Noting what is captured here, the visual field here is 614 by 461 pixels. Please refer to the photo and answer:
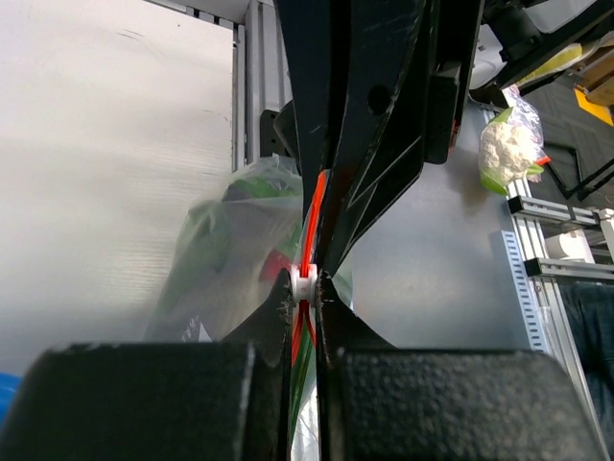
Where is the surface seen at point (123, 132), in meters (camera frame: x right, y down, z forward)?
(-0.209, -0.113, 0.417)

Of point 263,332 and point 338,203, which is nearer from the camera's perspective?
point 263,332

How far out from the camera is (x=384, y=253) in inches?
20.81

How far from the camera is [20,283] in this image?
1.073ft

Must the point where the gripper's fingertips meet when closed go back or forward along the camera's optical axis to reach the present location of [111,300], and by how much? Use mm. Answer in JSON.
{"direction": "forward", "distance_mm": 206}

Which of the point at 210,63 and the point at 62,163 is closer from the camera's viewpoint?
the point at 62,163

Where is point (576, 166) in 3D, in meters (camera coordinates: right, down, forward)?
(1.998, -0.502, 2.790)

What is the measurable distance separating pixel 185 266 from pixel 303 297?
30.1 centimetres

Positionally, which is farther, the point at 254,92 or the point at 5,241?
the point at 254,92

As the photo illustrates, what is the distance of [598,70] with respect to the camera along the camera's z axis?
333.3cm

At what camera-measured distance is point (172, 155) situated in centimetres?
43.4

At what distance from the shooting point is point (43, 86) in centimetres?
39.4

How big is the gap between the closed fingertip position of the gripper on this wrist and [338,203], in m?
0.033

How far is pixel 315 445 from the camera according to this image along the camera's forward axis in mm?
75

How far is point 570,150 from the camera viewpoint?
2831 millimetres

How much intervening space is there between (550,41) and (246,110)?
1.576ft

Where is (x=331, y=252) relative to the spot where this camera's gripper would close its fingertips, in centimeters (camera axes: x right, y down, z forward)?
(1.0, -1.0, 0.4)

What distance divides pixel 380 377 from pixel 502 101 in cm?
94.2

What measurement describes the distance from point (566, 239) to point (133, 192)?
78.6cm

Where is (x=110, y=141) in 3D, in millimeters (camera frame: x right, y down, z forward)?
(-218, -100, 406)

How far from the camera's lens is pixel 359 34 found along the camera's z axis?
0.103 m

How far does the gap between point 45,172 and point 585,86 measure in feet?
14.256

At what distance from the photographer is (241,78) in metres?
0.525

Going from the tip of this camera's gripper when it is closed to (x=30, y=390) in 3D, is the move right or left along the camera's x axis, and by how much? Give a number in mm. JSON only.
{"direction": "left", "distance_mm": 23}

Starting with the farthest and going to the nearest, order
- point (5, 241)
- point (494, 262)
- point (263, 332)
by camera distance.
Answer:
point (494, 262)
point (5, 241)
point (263, 332)

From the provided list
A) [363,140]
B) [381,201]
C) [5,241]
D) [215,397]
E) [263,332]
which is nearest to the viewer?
[215,397]
